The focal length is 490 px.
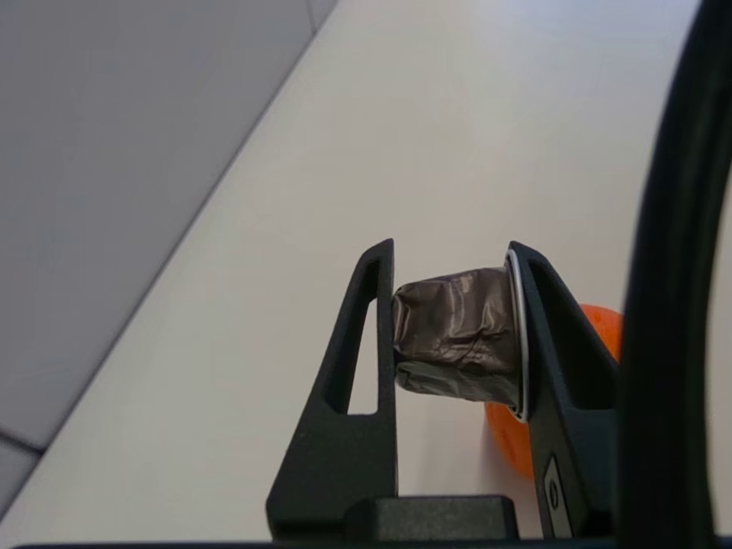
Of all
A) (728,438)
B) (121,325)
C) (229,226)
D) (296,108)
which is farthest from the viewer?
(296,108)

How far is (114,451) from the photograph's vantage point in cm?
25.7

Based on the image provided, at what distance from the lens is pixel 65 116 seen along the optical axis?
0.800 feet

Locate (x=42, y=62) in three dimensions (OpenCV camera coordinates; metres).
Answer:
(-0.139, -0.092, 0.229)

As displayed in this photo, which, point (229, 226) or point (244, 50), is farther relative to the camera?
point (244, 50)

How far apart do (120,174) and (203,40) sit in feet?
0.363

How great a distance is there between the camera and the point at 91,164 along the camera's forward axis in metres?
0.263

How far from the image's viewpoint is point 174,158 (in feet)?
1.063

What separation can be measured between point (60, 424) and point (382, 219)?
8.34 inches

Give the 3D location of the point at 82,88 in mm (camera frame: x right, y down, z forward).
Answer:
(-134, -89, 250)

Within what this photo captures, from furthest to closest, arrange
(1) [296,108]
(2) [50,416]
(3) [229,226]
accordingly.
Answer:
(1) [296,108] > (3) [229,226] > (2) [50,416]

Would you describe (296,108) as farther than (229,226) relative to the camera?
Yes

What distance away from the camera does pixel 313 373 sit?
0.875 ft

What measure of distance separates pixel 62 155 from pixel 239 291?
111 mm

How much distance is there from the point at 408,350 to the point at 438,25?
0.446 metres

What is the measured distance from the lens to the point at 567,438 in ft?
0.234

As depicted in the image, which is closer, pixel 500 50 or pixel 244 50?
pixel 244 50

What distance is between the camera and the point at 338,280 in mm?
301

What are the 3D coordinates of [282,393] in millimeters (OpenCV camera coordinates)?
(-43, 62, 262)

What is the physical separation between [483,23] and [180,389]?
412 mm

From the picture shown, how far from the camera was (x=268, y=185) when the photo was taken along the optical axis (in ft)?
1.184

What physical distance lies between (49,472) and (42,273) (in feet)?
0.321

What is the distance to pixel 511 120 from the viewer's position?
1.215 feet
